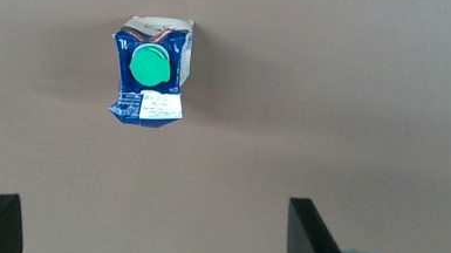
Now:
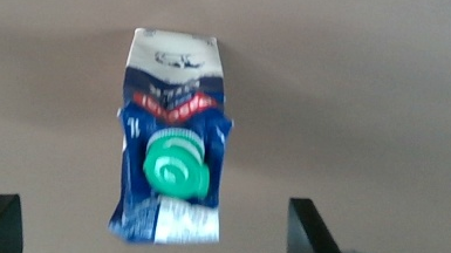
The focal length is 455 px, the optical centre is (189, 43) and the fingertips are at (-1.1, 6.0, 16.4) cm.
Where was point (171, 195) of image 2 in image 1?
[149, 87]
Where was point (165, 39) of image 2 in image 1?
[153, 19]
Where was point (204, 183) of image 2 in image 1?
[166, 76]
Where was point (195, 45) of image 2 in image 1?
[174, 21]
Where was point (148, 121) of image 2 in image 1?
[133, 40]
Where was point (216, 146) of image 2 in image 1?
[174, 55]
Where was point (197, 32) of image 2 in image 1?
[179, 17]
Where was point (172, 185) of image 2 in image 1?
[148, 79]
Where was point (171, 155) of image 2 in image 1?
[147, 57]
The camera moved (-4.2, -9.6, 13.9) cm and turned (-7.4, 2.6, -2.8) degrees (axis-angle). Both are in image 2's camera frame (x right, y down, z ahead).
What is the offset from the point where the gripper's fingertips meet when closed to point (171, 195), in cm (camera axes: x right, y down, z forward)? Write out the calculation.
Same point in image 1: (149, 87)
Lens distortion: small
Without the rotation = (149, 87) rotated by (7.4, -2.6, 2.8) degrees = (128, 26)
Disparity in y = 26 - 195 = -169 px
Pixels from centre = 26 - 43 = -17 px
Depth = (focal length * move down - pixels from centre * move ahead) / disparity = (455 * (-9.6) - (-17) * 13.9) / (-169) = (-4368 - (-236.3)) / (-169) = -4131.7 / (-169) = 24.4 cm
Right of the camera = (x - centre x) * depth / focal length = (171 - 189) * 24.4 / 455 = -1.0 cm
Down from the camera = (y - centre y) * depth / focal length = (195 - 43) * 24.4 / 455 = 8.2 cm
From the fingertips = (right, down, depth) - fingertips = (-1.0, 8.2, 24.4) - (-1.1, 6.0, 16.4) = (0.1, 2.2, 8.0) cm
Would closing now pinch that exact spot? no
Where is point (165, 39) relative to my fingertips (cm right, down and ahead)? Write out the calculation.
Same point in image 1: (153, 19)
Lens distortion: small
Without the rotation = (153, 19) rotated by (7.4, -2.6, 2.8) degrees = (134, -43)
Disparity in y = -43 - 39 = -82 px
Pixels from centre = -43 - 43 = -86 px
Depth = (focal length * move down - pixels from centre * move ahead) / disparity = (455 * (-9.6) - (-86) * 13.9) / (-82) = (-4368 - (-1195.4)) / (-82) = -3172.6 / (-82) = 38.7 cm
Right of the camera = (x - centre x) * depth / focal length = (165 - 189) * 38.7 / 455 = -2.0 cm
Down from the camera = (y - centre y) * depth / focal length = (39 - 43) * 38.7 / 455 = -0.3 cm
From the fingertips = (right, down, depth) - fingertips = (-2.0, -0.3, 38.7) - (-1.1, 6.0, 16.4) = (-0.9, -6.3, 22.3) cm
Would closing now pinch that exact spot? no
